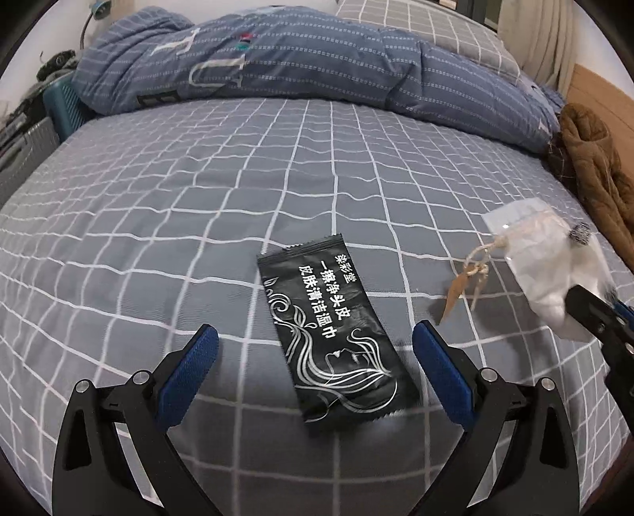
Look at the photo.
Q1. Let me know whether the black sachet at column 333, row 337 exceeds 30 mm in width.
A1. yep

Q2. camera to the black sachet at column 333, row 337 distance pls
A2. Depth: 128 mm.

